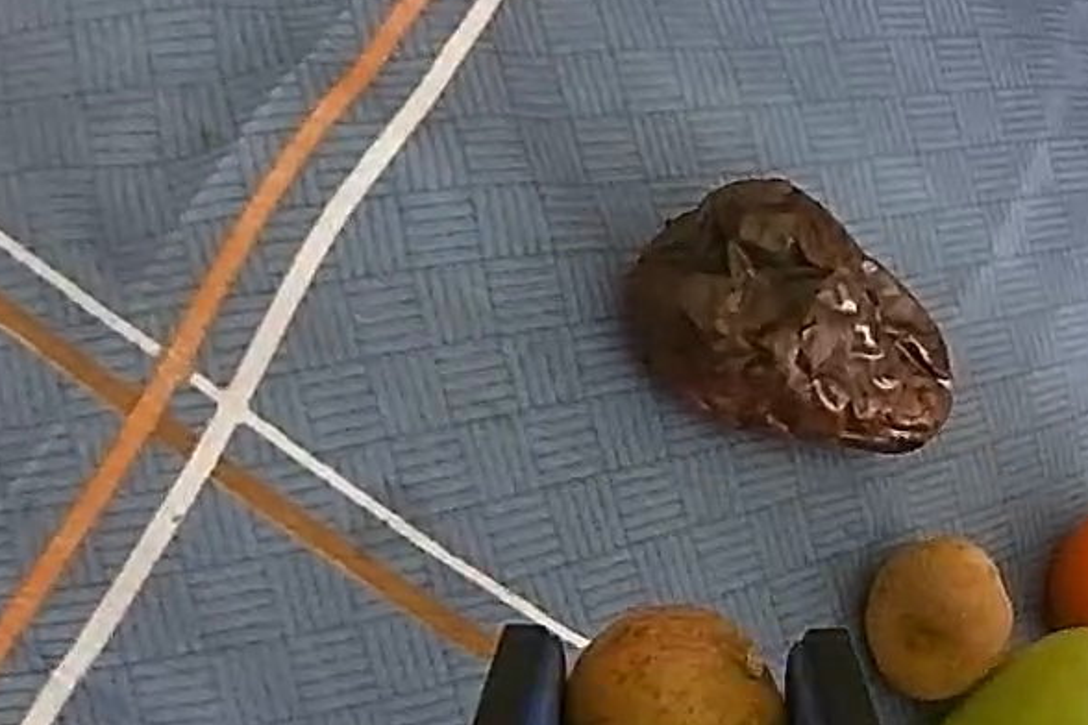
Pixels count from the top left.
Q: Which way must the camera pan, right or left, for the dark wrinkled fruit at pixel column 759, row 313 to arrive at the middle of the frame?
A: right
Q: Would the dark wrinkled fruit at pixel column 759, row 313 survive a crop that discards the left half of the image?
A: yes
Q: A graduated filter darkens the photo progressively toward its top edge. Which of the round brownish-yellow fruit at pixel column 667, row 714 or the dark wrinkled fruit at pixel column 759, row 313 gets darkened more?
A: the dark wrinkled fruit
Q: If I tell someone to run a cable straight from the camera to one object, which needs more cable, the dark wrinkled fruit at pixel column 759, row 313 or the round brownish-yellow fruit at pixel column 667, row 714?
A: the dark wrinkled fruit
